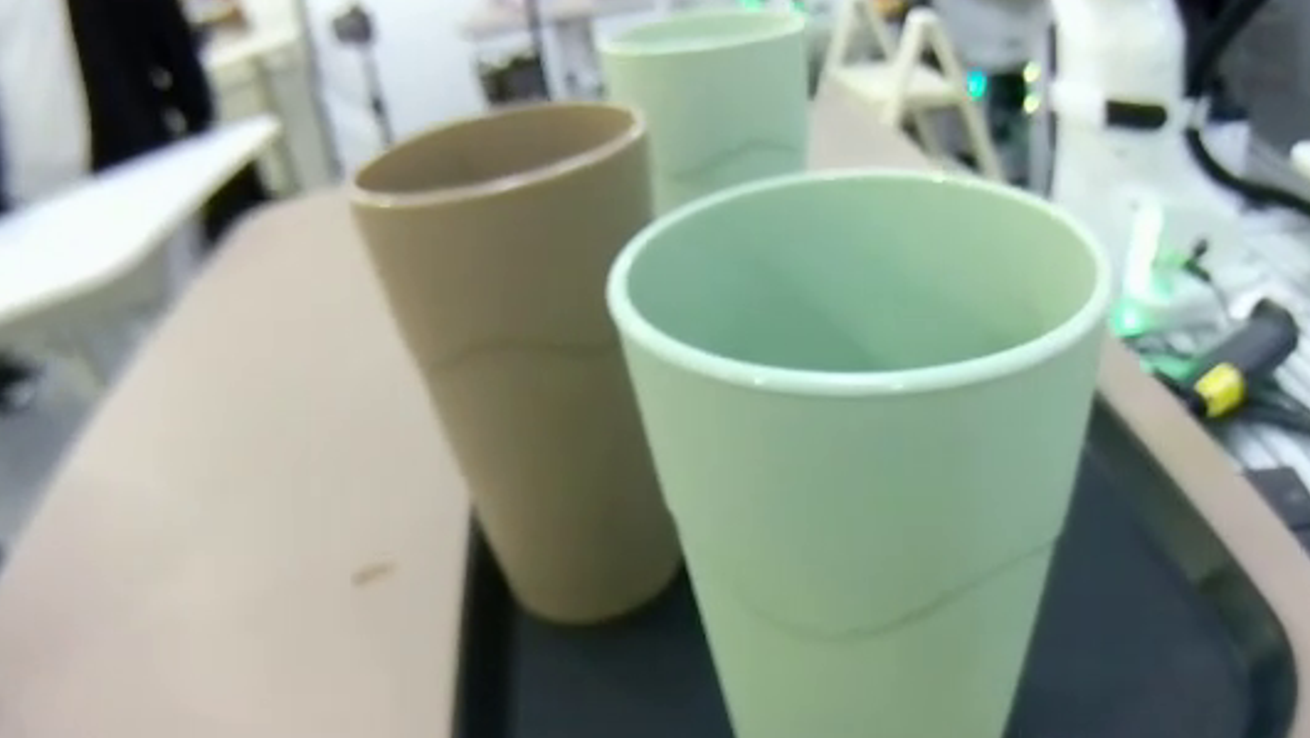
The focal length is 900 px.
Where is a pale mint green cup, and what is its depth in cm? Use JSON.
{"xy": [800, 388], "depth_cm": 12.1}
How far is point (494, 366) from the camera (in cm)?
22.9
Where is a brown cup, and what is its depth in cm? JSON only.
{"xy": [494, 218], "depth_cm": 20.3}
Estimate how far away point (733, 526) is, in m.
0.147
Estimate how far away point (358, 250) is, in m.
0.633
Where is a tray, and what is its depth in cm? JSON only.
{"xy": [1158, 672], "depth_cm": 25.8}
